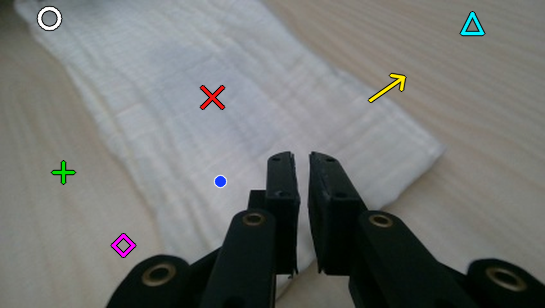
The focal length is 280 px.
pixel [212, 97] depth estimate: 18 cm
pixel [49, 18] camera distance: 24 cm
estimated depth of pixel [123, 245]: 14 cm
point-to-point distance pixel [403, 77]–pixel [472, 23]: 8 cm
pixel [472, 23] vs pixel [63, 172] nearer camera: pixel [63, 172]
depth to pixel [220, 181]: 15 cm
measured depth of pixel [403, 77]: 18 cm
